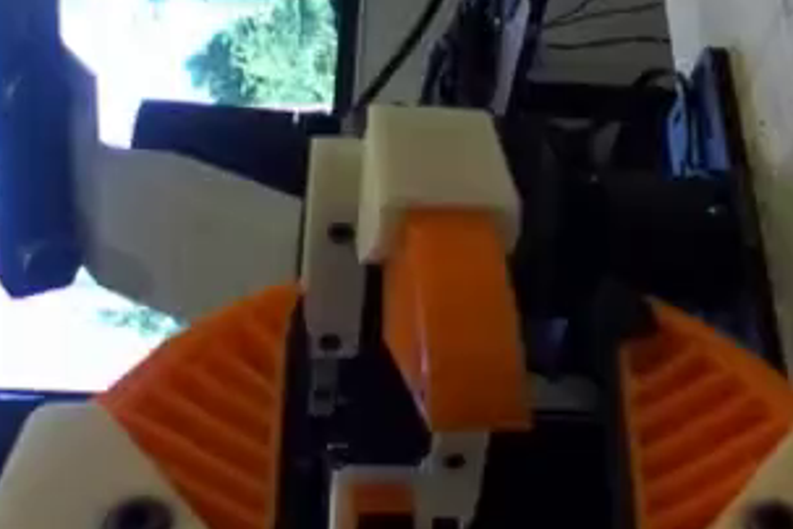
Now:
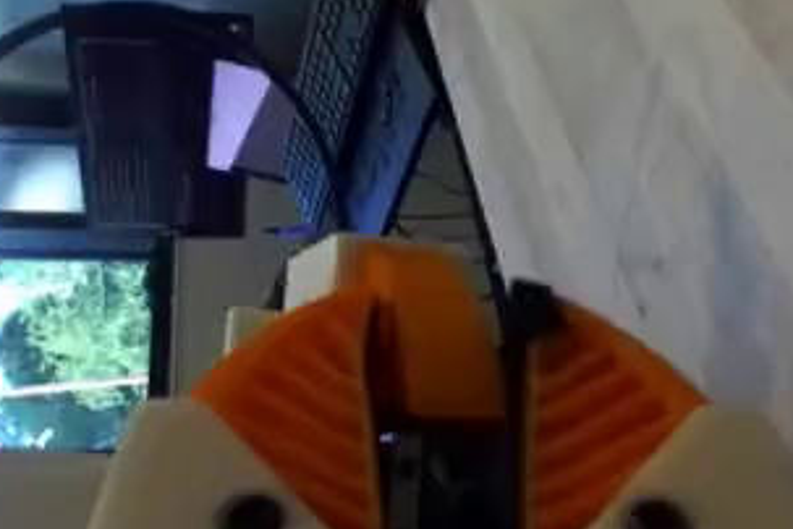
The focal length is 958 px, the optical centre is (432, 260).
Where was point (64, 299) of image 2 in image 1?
[263, 23]
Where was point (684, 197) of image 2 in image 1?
out of view
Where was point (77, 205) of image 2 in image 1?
out of view
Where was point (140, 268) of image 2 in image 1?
out of view
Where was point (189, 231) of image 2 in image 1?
out of view
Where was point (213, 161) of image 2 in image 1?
out of view
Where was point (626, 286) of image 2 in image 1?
out of view
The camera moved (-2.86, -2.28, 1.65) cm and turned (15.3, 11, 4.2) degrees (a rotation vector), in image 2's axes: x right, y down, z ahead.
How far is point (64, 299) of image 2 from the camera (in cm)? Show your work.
In image 1: (263, 23)
Lens distortion: small
Without the rotation = (263, 23) rotated by (-15.3, -11, -4.2) degrees = (63, 299)
Parallax in x = 63 − 64 = -1 px, too small to triangulate
Depth by eye ≈ 301.2 cm
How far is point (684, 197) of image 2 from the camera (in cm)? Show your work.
In image 1: out of view, so can't triangulate
Depth by eye ≈ 40.2 cm
